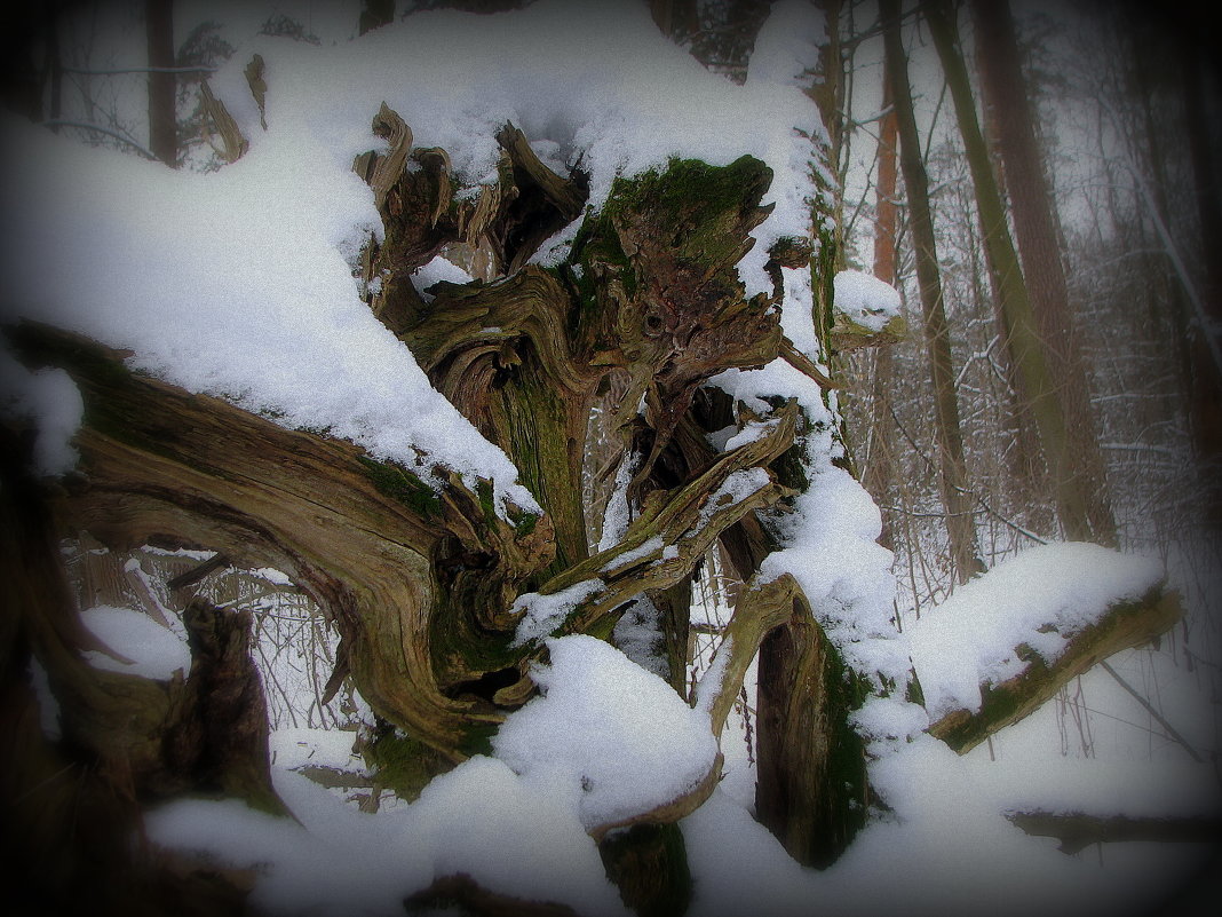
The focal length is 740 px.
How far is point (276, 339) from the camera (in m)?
1.073
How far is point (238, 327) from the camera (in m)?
1.057
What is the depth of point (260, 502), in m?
1.058
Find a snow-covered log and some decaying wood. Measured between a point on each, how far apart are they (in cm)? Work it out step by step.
Snow-covered log: pixel (1032, 633), depth ~ 157.7 cm
Decaying wood: pixel (298, 526), depth ~ 107.5 cm
Gap across the image ~ 139.1 cm
Depth gap = 157.7 - 107.5 = 50.2 cm
Distance = sqrt(gap across the image**2 + depth gap**2) = sqrt(139.1**2 + 50.2**2) = 147.9 cm
